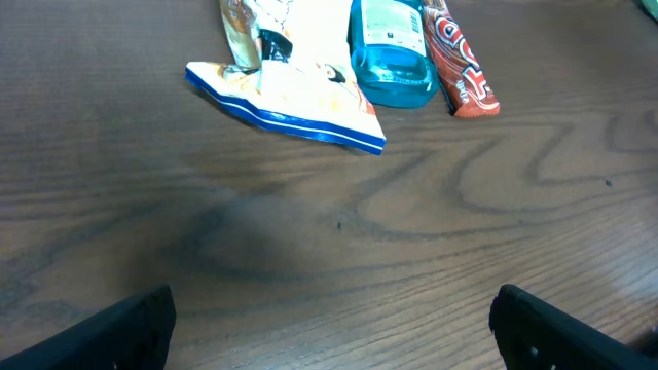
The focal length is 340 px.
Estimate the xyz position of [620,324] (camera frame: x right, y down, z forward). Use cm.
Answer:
(24.4, 11.7, 28.0)

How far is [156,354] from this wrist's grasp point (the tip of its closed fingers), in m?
0.050

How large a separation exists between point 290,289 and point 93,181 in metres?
0.138

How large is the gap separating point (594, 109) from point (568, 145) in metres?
0.086

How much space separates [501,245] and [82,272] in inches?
11.51

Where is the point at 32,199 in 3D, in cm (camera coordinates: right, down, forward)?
(-17.1, 0.8, 18.8)

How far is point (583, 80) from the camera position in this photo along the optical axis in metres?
0.405

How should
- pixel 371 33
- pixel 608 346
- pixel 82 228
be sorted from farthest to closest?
pixel 371 33, pixel 82 228, pixel 608 346

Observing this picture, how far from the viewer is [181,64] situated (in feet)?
0.815

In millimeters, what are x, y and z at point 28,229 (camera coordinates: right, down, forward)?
(-168, 24, 182)

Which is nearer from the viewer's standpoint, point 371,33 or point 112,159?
point 112,159

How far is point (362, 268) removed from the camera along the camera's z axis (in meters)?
0.231

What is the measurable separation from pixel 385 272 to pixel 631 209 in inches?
11.56

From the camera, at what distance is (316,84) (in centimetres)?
23.1

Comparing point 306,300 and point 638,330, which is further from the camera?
point 638,330

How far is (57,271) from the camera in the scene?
179 millimetres

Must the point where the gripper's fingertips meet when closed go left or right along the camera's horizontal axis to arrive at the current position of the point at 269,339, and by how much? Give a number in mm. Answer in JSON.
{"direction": "left", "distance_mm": 36}

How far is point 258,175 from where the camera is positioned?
0.770 feet

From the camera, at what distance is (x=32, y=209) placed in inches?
7.34

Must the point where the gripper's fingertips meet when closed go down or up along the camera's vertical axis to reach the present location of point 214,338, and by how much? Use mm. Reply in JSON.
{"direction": "down", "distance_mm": 53}

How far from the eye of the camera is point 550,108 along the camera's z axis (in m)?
0.364

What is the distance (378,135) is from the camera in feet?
0.813

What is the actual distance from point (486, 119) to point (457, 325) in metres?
0.198

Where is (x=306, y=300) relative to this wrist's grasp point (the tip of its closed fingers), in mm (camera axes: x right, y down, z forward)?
(-15, 39, 117)

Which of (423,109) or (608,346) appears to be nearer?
(608,346)

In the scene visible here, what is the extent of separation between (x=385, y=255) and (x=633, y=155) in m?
0.345

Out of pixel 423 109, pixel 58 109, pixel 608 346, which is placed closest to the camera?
pixel 608 346
